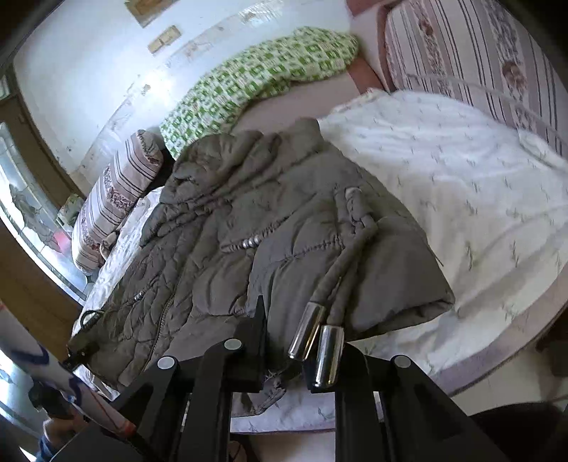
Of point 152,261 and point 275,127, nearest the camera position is point 152,261.
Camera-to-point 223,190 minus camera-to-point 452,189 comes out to 21.5 centimeters.
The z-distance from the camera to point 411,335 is 12.2 centimeters.
